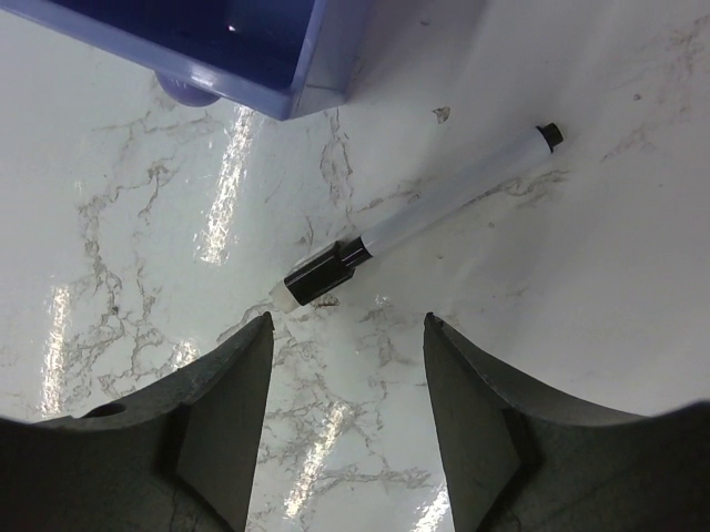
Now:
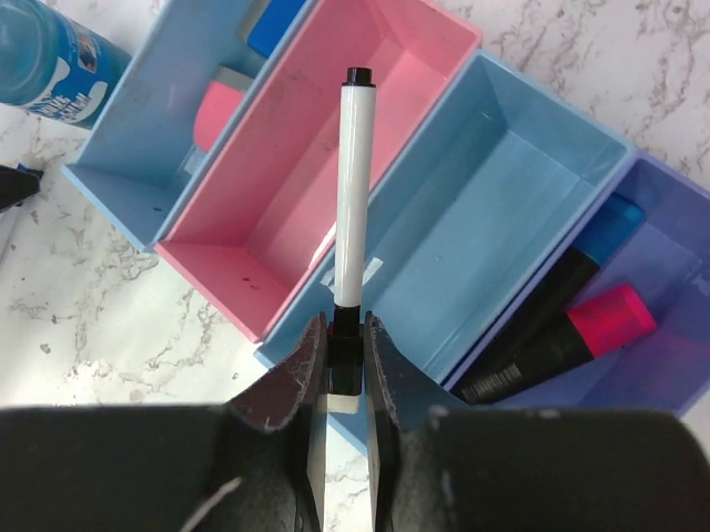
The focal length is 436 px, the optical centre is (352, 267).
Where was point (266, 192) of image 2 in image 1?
out of view
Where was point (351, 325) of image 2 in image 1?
moved
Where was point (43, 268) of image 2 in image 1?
out of view
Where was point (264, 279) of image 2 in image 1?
out of view
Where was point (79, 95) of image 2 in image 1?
out of view
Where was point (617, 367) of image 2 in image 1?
out of view
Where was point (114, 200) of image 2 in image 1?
out of view
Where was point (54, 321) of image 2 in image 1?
out of view
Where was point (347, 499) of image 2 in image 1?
[139, 222]
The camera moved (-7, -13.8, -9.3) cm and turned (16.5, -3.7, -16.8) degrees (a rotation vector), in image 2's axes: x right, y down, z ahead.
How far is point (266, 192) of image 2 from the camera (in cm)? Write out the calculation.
Match in image 1: out of view, so can't triangulate
Estimated depth: about 26.5 cm
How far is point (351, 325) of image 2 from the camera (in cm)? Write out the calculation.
Match in image 1: it moved, so can't triangulate
Estimated depth: about 13.9 cm
